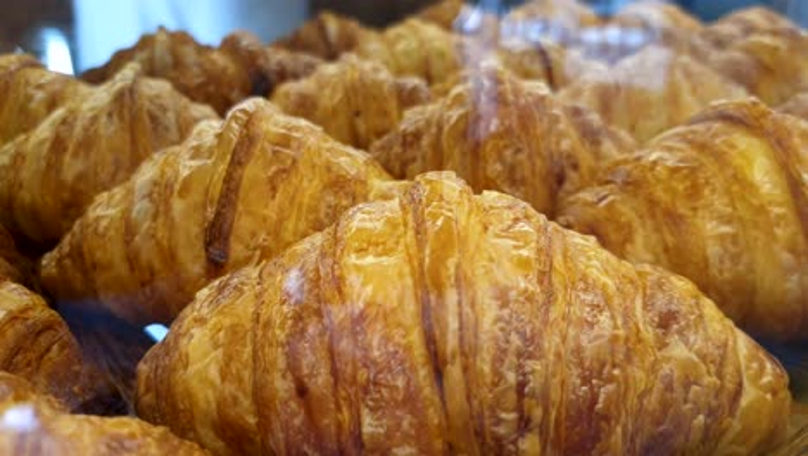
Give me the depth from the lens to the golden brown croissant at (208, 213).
Approximately 52.6 centimetres.
